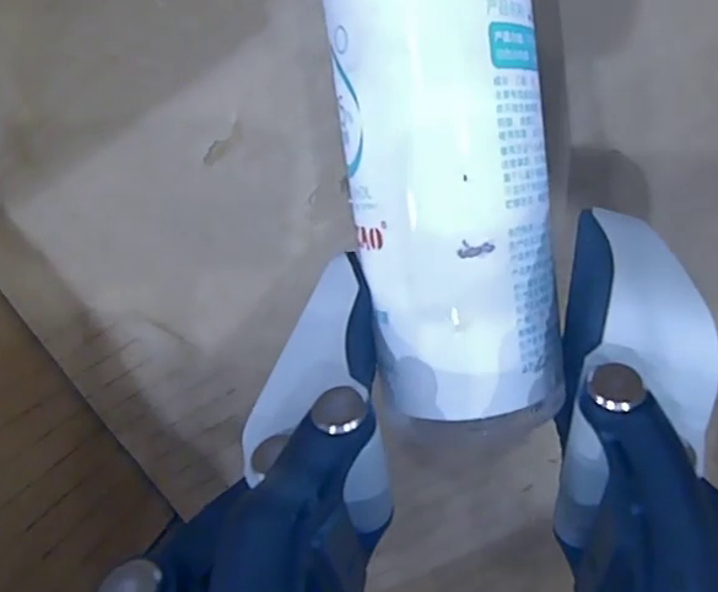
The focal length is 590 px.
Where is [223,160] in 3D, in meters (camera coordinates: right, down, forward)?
(-0.034, -0.033, 0.156)

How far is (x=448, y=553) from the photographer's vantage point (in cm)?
18.2

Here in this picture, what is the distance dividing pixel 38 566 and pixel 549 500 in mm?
128

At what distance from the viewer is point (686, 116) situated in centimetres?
12.5

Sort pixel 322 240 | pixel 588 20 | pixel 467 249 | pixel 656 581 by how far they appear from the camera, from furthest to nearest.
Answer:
pixel 322 240
pixel 588 20
pixel 467 249
pixel 656 581

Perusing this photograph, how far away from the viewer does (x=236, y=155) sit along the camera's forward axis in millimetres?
155

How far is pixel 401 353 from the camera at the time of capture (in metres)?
0.105

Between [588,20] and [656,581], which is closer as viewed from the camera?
[656,581]

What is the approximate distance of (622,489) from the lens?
7.6 centimetres

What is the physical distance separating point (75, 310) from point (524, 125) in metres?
0.138

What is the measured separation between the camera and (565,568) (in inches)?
6.92

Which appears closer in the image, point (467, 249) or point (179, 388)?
point (467, 249)

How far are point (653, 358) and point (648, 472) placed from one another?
21 mm

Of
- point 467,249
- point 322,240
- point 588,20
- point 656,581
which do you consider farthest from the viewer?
point 322,240

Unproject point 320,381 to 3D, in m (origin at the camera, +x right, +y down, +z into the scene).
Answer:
(-0.006, 0.014, 0.098)

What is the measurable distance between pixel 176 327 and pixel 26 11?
8.7 cm

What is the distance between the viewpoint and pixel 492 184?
92 mm

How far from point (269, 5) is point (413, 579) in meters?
0.165

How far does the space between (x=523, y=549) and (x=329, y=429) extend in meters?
0.116

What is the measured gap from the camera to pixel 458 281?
97 millimetres

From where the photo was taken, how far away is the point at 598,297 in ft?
0.316

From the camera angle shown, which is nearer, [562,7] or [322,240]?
[562,7]

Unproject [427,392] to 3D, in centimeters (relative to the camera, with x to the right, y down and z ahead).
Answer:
(1.1, 1.7, 10.4)
